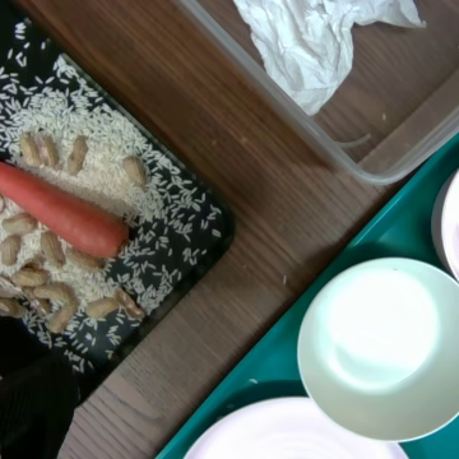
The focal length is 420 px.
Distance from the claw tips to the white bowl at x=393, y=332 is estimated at 22.1 centimetres.
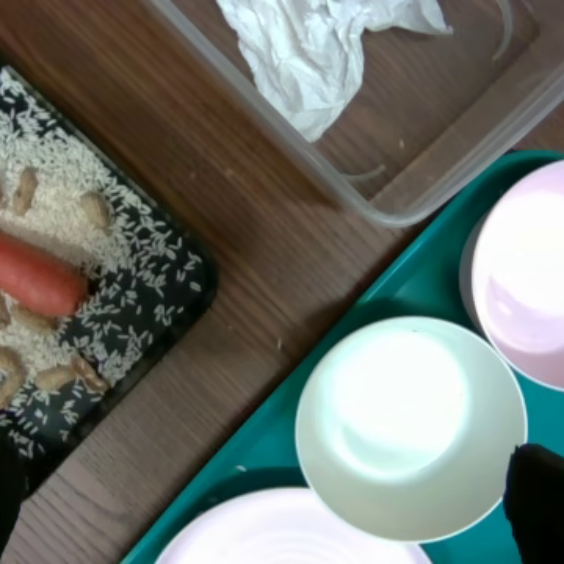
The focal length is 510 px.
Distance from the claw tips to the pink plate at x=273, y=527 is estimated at 23.9 centimetres.
